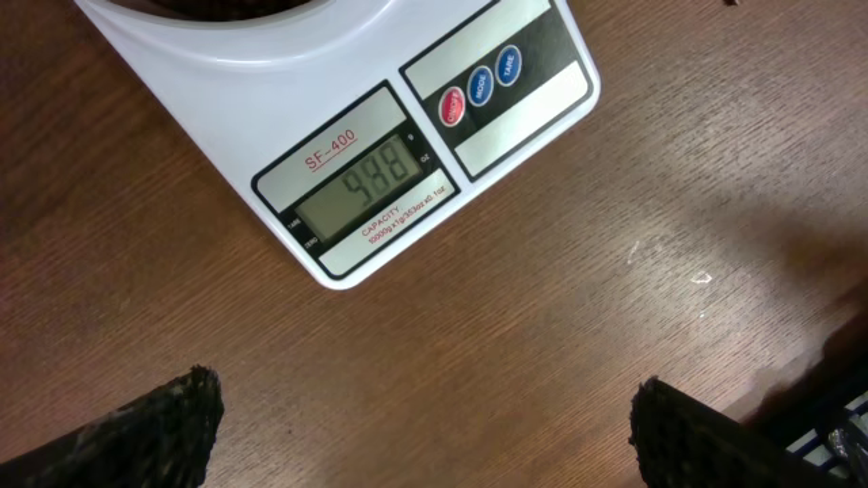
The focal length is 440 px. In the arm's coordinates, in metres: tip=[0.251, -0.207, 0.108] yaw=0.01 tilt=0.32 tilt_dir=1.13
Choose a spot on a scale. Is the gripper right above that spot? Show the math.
Scale: pixel (362, 107)
Spot straight below the gripper: (397, 273)
Error right in the picture ≈ -0.014 m
Error up in the picture ≈ 0.073 m
Picture right, in the arm's axes = (cos(yaw), sin(yaw)) = (cos(0.01), sin(0.01)) = (1.000, 0.010)
Picture up, in the arm's axes = (-sin(yaw), cos(yaw)) = (-0.010, 1.000)
Move = error right * picture right + error up * picture up = -0.014 * (1.000, 0.010) + 0.073 * (-0.010, 1.000) = (-0.015, 0.073) m
Goal = tip + move = (0.251, -0.207) + (-0.015, 0.073) = (0.236, -0.134) m
Length of the move = sqrt((-0.015)^2 + 0.073^2) = 0.075 m
Lined up (within 0.02 m)? 0.075 >= 0.02, so no
